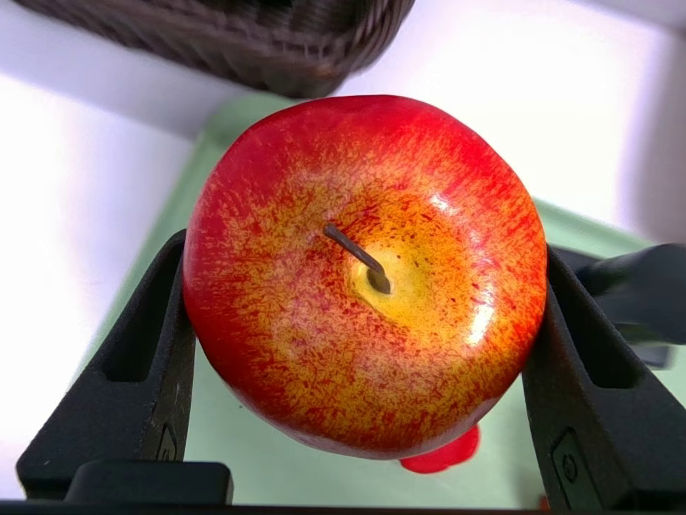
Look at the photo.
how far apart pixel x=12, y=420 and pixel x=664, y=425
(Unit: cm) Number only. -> 29.8
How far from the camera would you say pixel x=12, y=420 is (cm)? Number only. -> 24.5
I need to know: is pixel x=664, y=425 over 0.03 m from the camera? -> Yep
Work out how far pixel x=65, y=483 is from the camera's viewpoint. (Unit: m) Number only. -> 0.057
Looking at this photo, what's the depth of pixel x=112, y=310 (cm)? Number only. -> 26.3
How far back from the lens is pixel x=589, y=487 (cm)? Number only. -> 7.3
